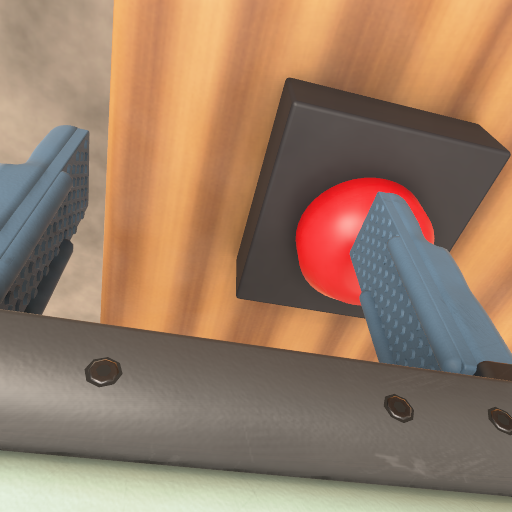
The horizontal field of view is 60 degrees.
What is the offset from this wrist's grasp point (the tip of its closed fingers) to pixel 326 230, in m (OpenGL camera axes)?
(0.038, -0.009, -0.037)

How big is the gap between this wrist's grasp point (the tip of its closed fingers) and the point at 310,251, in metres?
0.058

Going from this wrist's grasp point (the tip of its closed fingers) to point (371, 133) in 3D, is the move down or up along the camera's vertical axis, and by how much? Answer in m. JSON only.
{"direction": "up", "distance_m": 0.031}

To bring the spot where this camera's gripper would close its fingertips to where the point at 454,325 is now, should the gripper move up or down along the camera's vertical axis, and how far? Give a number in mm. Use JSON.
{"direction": "down", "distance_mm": 36}

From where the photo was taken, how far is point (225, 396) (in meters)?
0.061

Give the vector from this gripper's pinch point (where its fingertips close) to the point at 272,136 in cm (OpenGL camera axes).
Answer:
(1.6, 3.7, -5.8)

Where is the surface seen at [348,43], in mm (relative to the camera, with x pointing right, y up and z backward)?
(41, 94, -195)

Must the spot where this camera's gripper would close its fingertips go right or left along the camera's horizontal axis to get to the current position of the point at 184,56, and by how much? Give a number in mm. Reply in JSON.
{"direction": "left", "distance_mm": 24}

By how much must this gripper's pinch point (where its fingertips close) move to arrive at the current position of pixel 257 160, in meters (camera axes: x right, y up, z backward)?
(0.009, 0.029, -0.076)

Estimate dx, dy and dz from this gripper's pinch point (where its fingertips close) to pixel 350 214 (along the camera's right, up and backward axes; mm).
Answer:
(47, -3, -33)

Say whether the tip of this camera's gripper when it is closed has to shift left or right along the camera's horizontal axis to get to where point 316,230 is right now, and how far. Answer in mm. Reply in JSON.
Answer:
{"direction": "right", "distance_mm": 34}

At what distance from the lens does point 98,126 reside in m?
1.032

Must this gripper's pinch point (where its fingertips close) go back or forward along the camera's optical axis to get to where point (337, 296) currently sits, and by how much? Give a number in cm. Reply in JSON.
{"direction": "forward", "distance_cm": 5.2}

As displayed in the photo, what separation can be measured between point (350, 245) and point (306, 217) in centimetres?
2.7

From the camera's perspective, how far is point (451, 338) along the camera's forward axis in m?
0.099

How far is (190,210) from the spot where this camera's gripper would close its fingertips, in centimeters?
9.8

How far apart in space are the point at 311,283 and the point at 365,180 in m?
0.054

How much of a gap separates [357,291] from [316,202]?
0.044 metres

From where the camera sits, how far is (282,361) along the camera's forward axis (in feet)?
0.224

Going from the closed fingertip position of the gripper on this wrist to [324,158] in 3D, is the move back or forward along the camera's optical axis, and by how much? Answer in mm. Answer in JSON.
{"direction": "forward", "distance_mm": 38}
